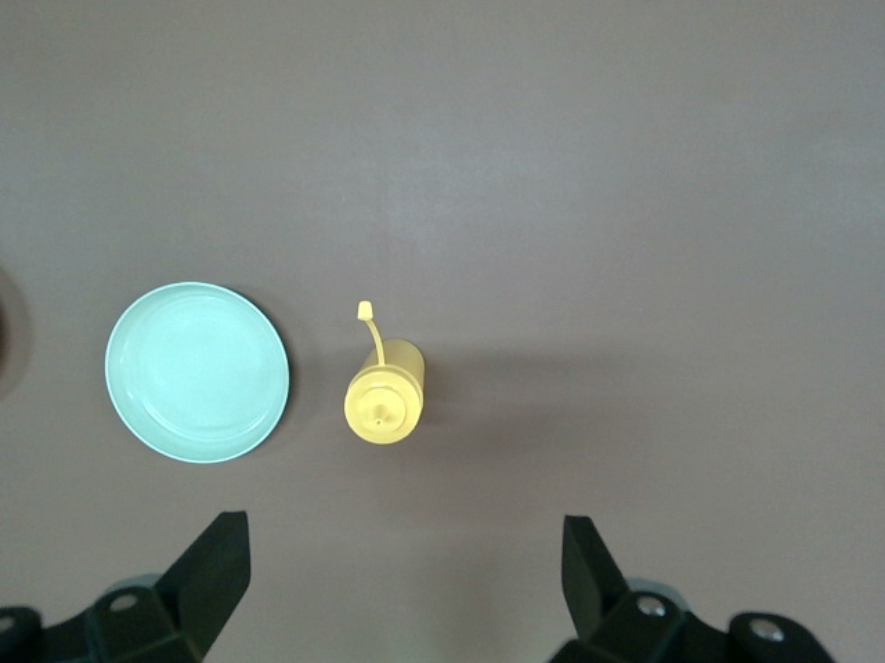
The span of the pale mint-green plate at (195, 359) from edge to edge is 20 centimetres.
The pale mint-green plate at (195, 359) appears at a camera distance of 58 centimetres.
